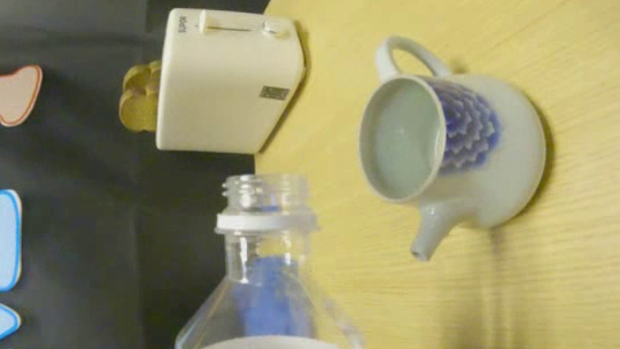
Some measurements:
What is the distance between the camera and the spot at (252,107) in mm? Approx. 456 mm.
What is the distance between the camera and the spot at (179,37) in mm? Approx. 363 mm.
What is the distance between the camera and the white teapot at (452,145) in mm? Approx. 141 mm.
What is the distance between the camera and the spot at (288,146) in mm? Approx. 497 mm.
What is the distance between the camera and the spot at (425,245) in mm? Approx. 161 mm.
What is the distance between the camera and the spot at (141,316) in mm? Approx. 431 mm.
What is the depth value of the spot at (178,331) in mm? Approx. 442 mm.
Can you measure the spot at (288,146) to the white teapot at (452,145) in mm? Approx. 368 mm.
